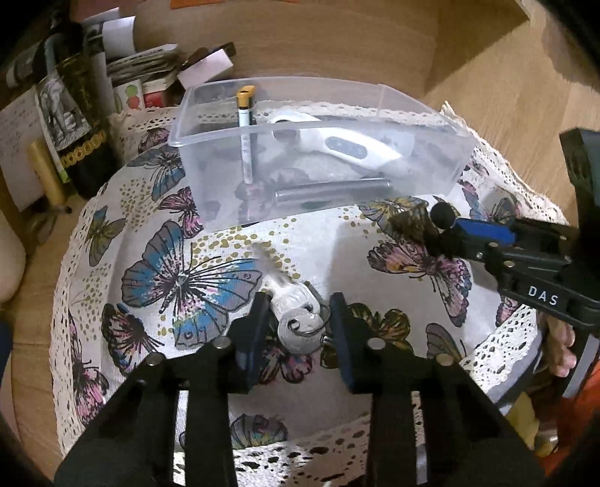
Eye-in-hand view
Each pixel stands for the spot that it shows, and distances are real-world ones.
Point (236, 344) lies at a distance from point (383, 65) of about 50 centimeters.
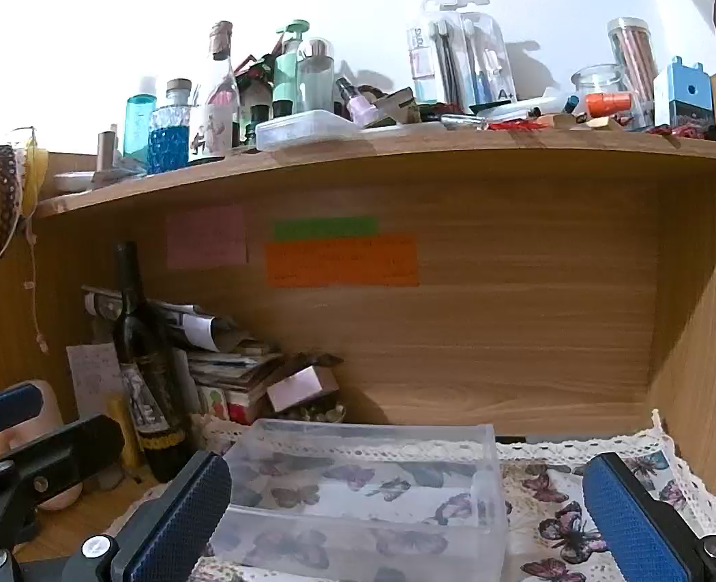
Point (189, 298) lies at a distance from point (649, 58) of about 70 centimeters.
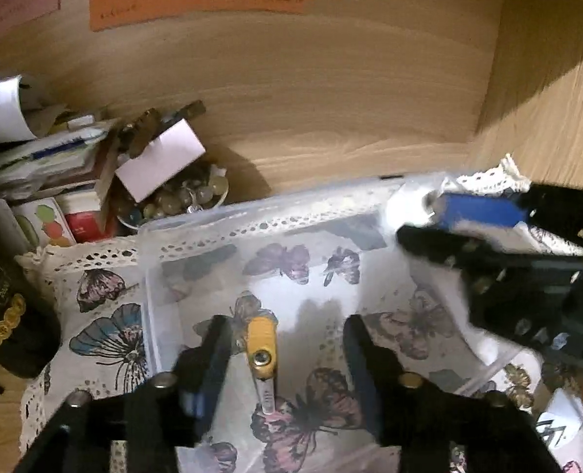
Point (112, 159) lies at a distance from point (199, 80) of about 11 centimeters.
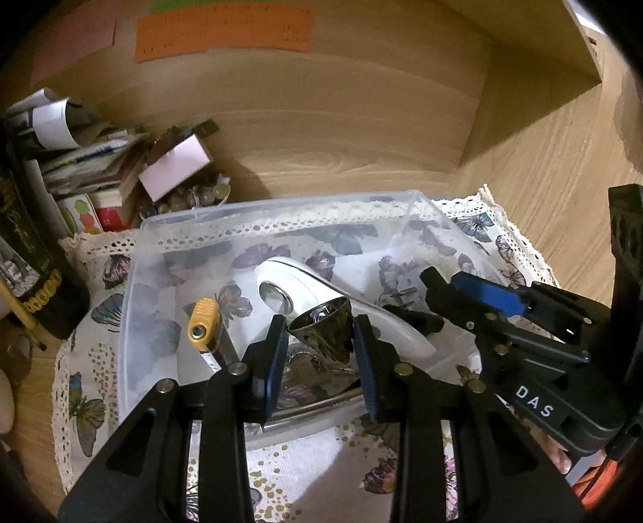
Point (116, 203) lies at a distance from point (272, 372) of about 21 centimeters.
